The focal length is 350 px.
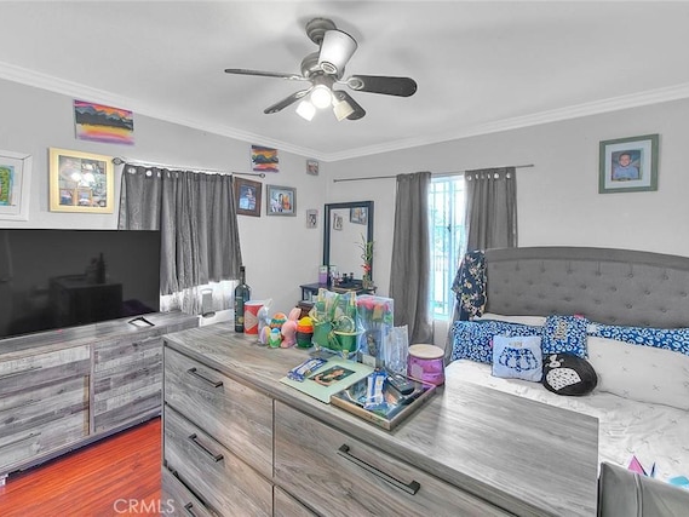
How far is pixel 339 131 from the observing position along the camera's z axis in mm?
3601

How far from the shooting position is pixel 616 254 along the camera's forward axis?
103 inches

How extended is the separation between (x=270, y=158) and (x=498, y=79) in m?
2.51

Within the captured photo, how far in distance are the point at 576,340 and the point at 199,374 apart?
2.36 m

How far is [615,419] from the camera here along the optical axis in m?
1.83

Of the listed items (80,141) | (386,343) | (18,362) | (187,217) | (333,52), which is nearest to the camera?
(386,343)

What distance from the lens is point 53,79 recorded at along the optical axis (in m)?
2.48

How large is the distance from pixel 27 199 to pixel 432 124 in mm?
3274

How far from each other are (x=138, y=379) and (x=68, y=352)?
1.69 feet

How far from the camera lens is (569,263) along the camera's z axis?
9.15 feet

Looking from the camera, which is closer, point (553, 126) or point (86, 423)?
point (86, 423)

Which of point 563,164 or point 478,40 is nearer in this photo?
point 478,40

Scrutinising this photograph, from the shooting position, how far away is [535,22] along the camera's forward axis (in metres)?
1.74

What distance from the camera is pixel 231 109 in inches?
120

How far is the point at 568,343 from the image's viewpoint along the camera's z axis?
7.69ft

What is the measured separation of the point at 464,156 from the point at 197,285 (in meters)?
2.91

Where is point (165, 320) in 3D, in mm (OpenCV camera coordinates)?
(-1478, 510, 2904)

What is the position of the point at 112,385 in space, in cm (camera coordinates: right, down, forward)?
(-164, 90, 250)

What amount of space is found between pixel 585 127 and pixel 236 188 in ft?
10.7

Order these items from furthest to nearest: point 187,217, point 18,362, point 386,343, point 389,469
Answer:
1. point 187,217
2. point 18,362
3. point 386,343
4. point 389,469

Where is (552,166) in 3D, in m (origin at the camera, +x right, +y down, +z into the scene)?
(1.81, -0.80, 2.96)

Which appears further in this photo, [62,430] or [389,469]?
[62,430]

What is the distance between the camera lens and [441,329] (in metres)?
3.68
